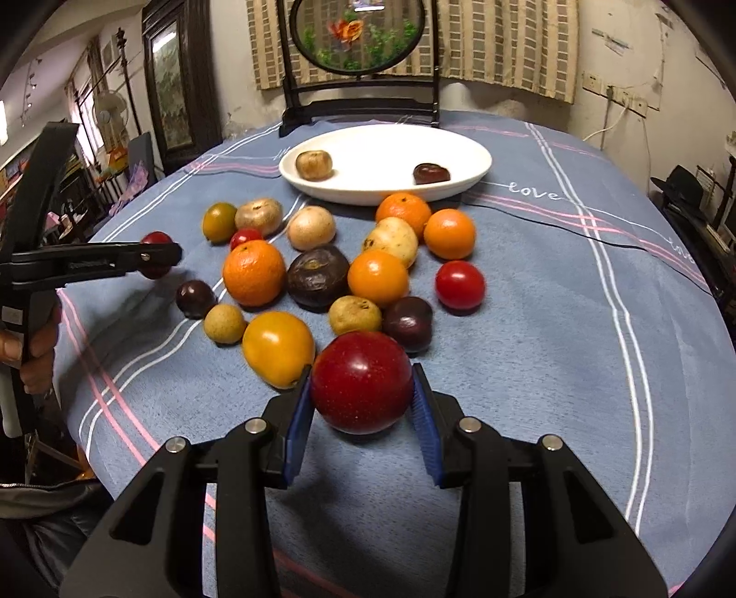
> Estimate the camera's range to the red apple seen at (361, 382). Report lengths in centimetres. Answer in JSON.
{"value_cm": 9.2}
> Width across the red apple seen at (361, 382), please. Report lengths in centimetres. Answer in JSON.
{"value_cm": 3.8}
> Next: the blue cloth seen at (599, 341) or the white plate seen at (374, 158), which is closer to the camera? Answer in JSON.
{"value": "blue cloth"}
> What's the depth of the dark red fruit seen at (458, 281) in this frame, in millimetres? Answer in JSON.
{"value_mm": 158}
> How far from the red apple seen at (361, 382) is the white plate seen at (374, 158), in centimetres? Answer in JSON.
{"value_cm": 33.8}
